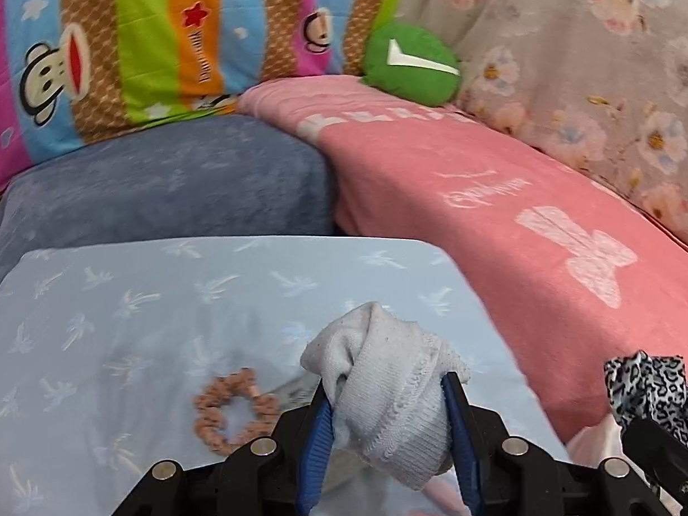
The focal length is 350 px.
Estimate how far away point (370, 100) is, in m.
0.888
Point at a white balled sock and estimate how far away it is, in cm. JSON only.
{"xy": [379, 365], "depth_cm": 9.9}
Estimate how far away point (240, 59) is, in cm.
69.6
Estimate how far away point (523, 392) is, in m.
0.335
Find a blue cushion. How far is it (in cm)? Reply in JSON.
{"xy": [211, 175], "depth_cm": 54.1}
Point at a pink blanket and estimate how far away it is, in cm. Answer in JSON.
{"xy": [578, 282], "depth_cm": 43.9}
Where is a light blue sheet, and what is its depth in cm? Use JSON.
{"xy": [239, 307], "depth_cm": 32.7}
